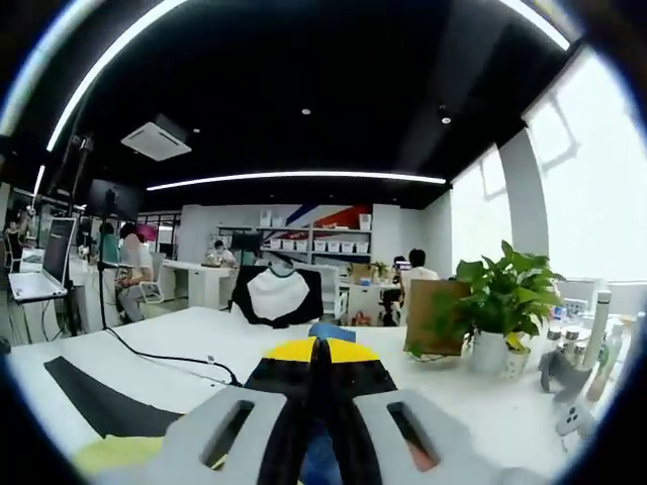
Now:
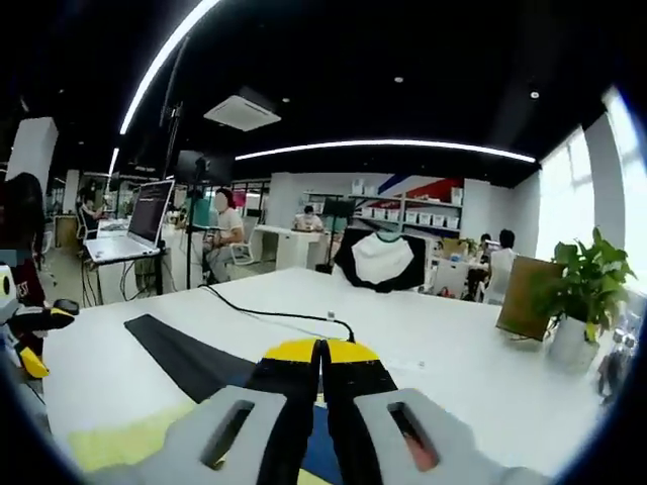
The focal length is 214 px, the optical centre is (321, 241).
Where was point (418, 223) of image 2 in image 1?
[327, 251]
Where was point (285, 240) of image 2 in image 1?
[195, 277]
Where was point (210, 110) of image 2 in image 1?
[127, 136]
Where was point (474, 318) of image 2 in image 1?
[377, 344]
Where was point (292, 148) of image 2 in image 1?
[202, 179]
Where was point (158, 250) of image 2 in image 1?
[65, 290]
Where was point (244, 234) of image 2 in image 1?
[152, 272]
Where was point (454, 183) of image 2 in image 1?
[362, 210]
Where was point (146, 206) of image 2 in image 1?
[55, 243]
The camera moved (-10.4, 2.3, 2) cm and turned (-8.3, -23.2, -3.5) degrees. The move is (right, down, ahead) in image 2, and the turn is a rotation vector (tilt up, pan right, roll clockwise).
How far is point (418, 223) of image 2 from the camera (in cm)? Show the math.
Match in image 1: (327, 251)
Lens distortion: too large to triangulate
Estimated depth ≈ 454.1 cm
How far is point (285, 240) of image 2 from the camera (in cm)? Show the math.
Match in image 1: (195, 277)
Lens distortion: too large to triangulate
Estimated depth ≈ 362.6 cm
